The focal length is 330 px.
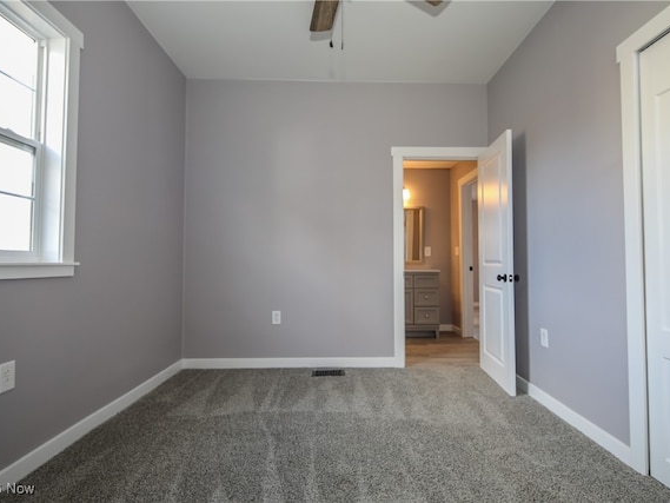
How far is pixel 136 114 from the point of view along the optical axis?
224 cm

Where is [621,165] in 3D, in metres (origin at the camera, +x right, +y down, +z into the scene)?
(1.37, -0.41, 1.53)

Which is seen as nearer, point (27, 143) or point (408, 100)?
point (27, 143)

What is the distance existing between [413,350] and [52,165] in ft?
10.8

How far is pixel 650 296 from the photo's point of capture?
1.39 m

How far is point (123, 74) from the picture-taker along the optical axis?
6.91ft

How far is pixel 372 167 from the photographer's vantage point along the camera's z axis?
2.95m

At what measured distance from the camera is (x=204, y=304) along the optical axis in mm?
2921

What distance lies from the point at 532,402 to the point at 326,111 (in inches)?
110

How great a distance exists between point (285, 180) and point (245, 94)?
0.85m

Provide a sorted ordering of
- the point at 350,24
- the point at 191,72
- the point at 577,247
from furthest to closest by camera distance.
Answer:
1. the point at 191,72
2. the point at 350,24
3. the point at 577,247

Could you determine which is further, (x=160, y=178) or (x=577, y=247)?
(x=160, y=178)

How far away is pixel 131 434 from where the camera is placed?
5.90 feet

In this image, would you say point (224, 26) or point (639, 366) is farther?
point (224, 26)

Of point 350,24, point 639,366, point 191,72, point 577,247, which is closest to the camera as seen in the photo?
point 639,366

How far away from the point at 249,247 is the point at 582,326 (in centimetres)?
247

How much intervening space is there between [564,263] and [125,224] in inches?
107

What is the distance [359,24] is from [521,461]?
2.72 meters

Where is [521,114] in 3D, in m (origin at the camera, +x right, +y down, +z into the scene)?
(1.39, -1.02, 2.41)

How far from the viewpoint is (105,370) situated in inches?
77.0

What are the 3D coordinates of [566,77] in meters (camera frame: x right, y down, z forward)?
(1.38, -1.03, 1.91)

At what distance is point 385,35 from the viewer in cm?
235

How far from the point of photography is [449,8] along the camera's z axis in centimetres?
208
